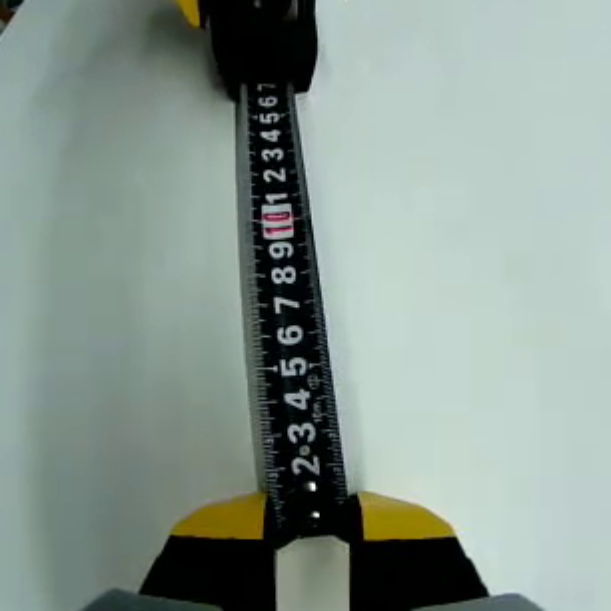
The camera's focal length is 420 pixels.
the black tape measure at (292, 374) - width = 2.4 cm.
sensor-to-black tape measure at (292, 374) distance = 12.6 cm.
